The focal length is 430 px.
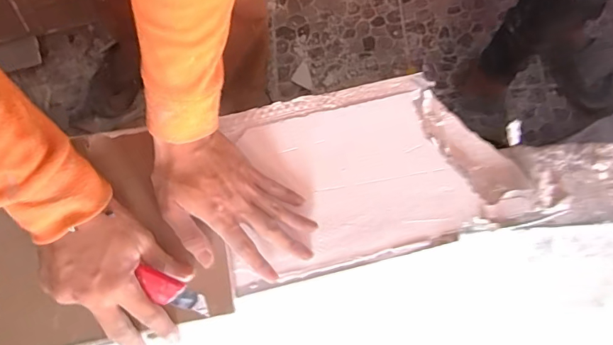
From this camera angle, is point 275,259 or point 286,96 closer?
point 275,259

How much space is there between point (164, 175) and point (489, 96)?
802 millimetres

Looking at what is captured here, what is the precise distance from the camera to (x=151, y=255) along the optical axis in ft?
1.294

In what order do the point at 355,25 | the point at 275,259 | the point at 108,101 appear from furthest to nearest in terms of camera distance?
the point at 355,25 → the point at 108,101 → the point at 275,259

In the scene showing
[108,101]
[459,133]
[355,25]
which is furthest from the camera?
[355,25]

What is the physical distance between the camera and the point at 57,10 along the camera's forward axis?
0.989m

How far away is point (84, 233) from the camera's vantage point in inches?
13.89

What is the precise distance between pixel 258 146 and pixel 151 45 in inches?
7.03

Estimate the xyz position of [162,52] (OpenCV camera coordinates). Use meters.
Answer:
(-0.117, -0.097, 0.346)

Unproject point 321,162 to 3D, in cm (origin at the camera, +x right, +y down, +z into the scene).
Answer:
(1.7, -1.2, 48.6)

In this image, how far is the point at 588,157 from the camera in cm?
50.6

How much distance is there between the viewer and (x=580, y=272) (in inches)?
19.99

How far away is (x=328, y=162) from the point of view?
488 millimetres

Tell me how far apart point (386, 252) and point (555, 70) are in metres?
0.839

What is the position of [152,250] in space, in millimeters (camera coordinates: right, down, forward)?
(-142, 72, 396)

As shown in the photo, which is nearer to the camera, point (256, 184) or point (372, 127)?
point (256, 184)

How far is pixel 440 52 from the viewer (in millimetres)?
1068

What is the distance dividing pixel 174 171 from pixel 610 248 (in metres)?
0.493

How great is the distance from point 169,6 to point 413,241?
1.079 feet

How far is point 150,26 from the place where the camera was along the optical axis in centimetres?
33.5

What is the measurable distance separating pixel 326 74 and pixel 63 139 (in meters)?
0.755

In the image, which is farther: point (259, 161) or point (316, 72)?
point (316, 72)

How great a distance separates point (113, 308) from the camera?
1.225 ft
